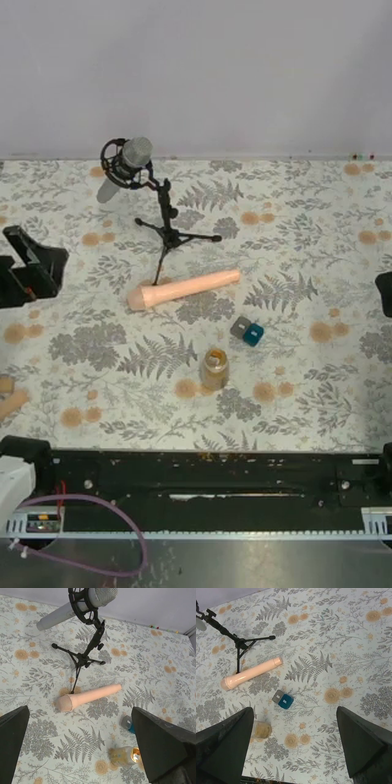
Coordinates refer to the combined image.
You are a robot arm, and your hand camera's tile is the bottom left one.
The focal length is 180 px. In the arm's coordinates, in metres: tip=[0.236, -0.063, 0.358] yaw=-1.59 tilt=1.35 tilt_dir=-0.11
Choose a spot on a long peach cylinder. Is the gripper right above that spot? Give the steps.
Long peach cylinder: at (90, 697)
Where the gripper would land: (31, 753)
Offset right in the image ≈ 0.150 m
Offset up in the image ≈ 0.164 m
Image right, in the arm's axes = (cos(yaw), sin(yaw)) = (cos(-1.59), sin(-1.59)) = (-0.019, -1.000)
Image up, in the arm's axes = (-sin(yaw), cos(yaw)) = (1.000, -0.019)
Move = offset right × image right + offset up × image up = 0.150 × (-0.019, -1.000) + 0.164 × (1.000, -0.019) = (0.161, -0.153) m
New position = tip + move = (0.236, -0.063) + (0.161, -0.153) = (0.397, -0.216) m
Distance to move = √(0.161² + (-0.153)²) = 0.222 m
Lined up (within 0.02 m)? 0.222 ≥ 0.02, so no
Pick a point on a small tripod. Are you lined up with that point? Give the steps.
Small tripod: at (96, 638)
Where the gripper would land: (31, 753)
Offset right in the image ≈ 0.111 m
Offset up in the image ≈ 0.268 m
Image right, in the arm's axes = (cos(yaw), sin(yaw)) = (cos(-1.59), sin(-1.59)) = (-0.019, -1.000)
Image up, in the arm's axes = (-sin(yaw), cos(yaw)) = (1.000, -0.019)
Move = offset right × image right + offset up × image up = 0.111 × (-0.019, -1.000) + 0.268 × (1.000, -0.019) = (0.266, -0.116) m
New position = tip + move = (0.236, -0.063) + (0.266, -0.116) = (0.502, -0.179) m
Distance to move = √(0.266² + (-0.116)²) = 0.290 m
Lined up (within 0.02 m)? 0.290 ≥ 0.02, so no
